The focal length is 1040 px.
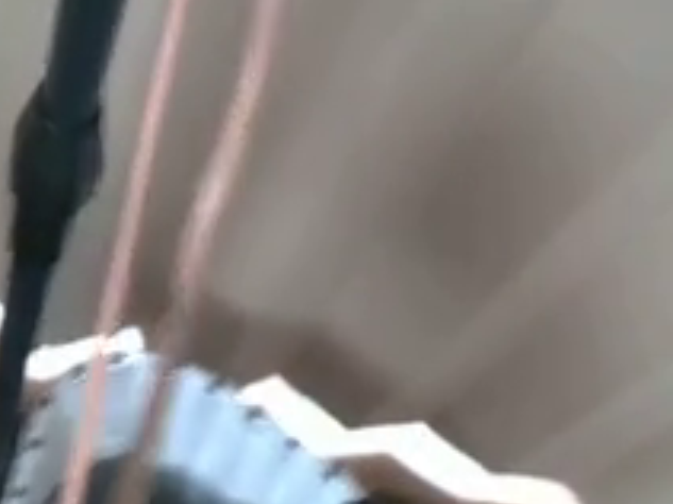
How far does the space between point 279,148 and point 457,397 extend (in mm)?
456

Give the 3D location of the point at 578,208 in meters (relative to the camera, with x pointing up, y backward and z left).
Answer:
(0.032, -0.855, -0.193)

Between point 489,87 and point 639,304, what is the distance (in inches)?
12.94

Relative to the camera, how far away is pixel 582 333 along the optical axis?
1.017 metres

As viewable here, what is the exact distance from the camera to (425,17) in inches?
26.58

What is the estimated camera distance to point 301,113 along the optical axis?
0.760 m

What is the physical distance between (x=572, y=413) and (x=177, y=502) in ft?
1.558

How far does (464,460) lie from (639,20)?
699mm

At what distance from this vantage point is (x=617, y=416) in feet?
3.649

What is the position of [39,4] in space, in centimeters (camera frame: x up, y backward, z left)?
(15.7, -67.6, 19.1)

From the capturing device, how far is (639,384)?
1068mm

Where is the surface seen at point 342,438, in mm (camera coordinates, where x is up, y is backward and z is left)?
(-224, -1229, -7)

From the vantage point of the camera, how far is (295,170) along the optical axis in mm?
825

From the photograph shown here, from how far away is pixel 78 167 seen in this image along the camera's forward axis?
35.4 centimetres

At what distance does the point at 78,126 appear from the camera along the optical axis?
340 mm

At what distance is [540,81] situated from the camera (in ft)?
2.379
